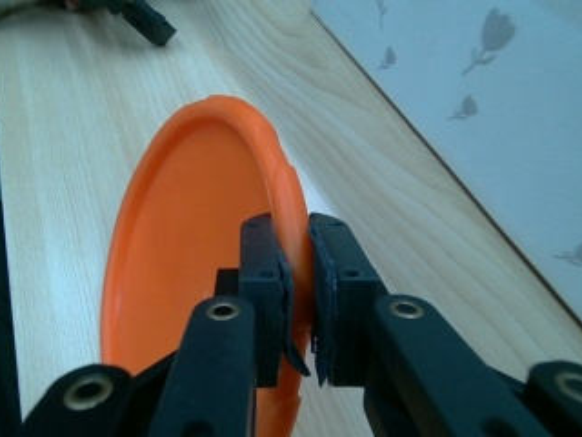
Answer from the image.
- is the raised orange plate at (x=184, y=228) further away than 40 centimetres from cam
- no
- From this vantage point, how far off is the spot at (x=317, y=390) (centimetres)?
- 18.8 centimetres
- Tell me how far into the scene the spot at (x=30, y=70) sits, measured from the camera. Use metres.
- 0.314 metres
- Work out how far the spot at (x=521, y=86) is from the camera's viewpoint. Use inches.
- 7.7 inches
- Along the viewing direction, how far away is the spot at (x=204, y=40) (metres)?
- 0.342 metres
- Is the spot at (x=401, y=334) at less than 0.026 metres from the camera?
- no
